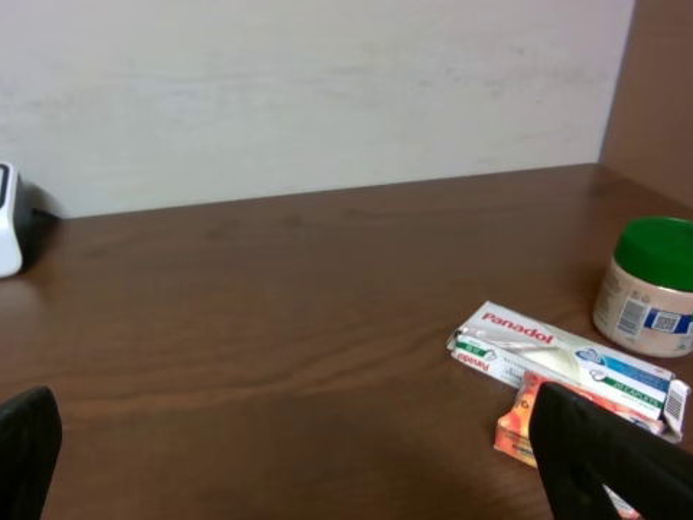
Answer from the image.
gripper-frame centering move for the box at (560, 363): right by 180mm / down by 121mm
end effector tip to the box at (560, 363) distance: 283mm
